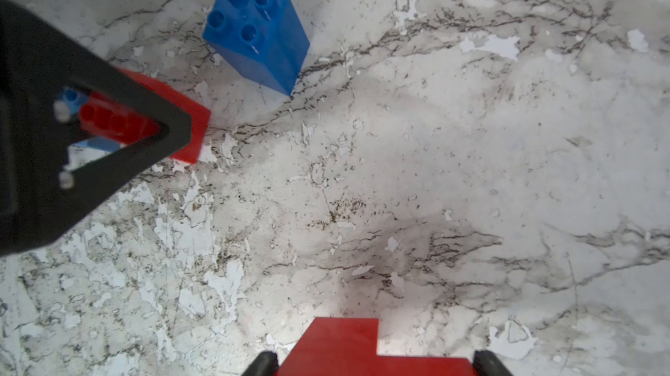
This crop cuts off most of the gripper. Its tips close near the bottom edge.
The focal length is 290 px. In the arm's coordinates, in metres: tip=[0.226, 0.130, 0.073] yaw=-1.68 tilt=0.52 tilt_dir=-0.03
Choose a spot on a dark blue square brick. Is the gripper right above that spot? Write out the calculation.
Dark blue square brick: pixel (253, 31)
Going straight down, the gripper lands at: (370, 371)
Offset right in the picture: about -0.055 m
Offset up in the picture: about 0.127 m
Picture right, in the arm's axes = (cos(yaw), sin(yaw)) = (cos(-1.68), sin(-1.68)) = (-0.109, -0.994)
Picture up, in the arm's axes = (-sin(yaw), cos(yaw)) = (0.994, -0.109)
Move = offset right * picture right + offset up * picture up = -0.055 * (-0.109, -0.994) + 0.127 * (0.994, -0.109) = (0.132, 0.041) m
Target = tip + move = (0.226, 0.130) + (0.132, 0.041) = (0.358, 0.171) m
Length of the move = sqrt(0.132^2 + 0.041^2) = 0.138 m
Lined up (within 0.02 m)? 0.138 >= 0.02, so no
